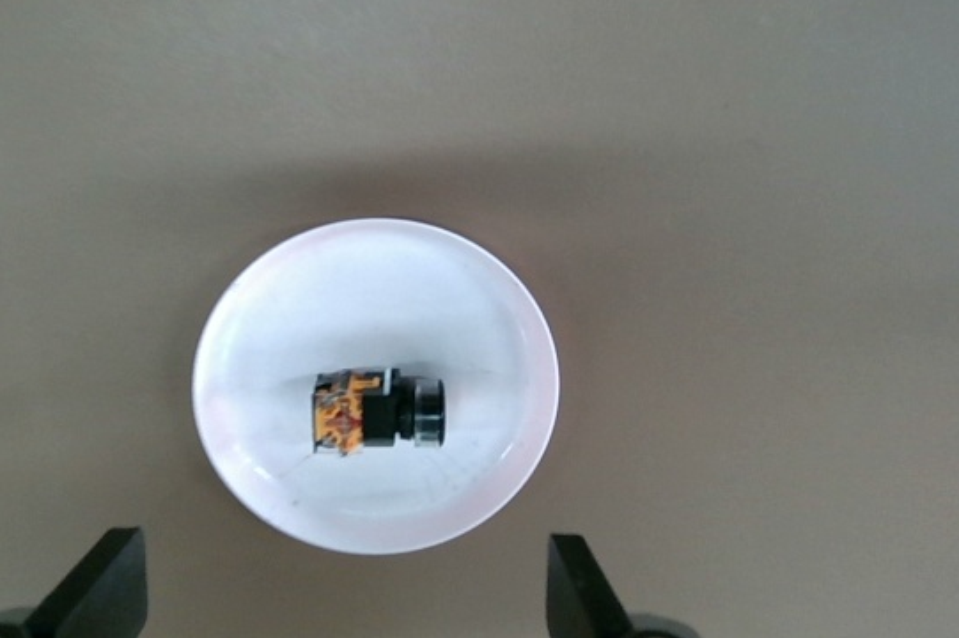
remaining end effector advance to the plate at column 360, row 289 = 19 cm
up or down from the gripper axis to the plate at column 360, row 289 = up
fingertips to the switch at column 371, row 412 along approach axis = 17 cm
